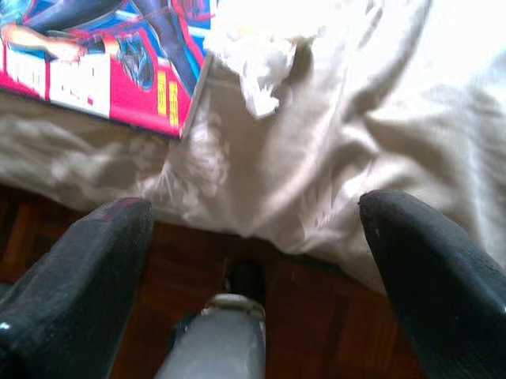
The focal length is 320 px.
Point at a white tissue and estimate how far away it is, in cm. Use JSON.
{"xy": [254, 37], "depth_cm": 22.0}
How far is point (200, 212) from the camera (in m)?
0.256
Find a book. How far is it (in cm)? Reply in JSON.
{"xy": [123, 61], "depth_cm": 22.0}
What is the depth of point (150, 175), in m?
0.244
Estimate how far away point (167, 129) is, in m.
0.220
